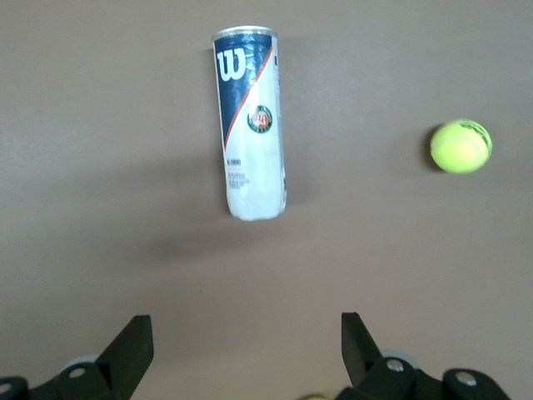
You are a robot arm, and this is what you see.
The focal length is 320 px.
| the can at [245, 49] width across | 6.8 cm |
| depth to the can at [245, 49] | 33.4 cm |
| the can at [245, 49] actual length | 20.8 cm |
